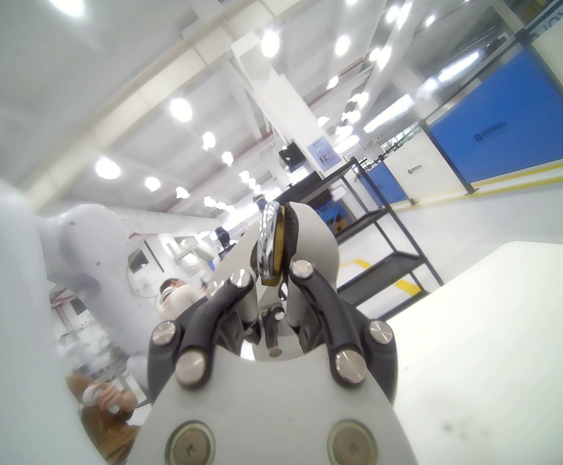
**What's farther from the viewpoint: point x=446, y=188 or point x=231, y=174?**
point x=231, y=174

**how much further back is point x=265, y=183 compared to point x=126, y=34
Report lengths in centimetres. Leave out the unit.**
388

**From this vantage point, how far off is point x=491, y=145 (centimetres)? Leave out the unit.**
197

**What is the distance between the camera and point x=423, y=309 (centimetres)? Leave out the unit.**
51

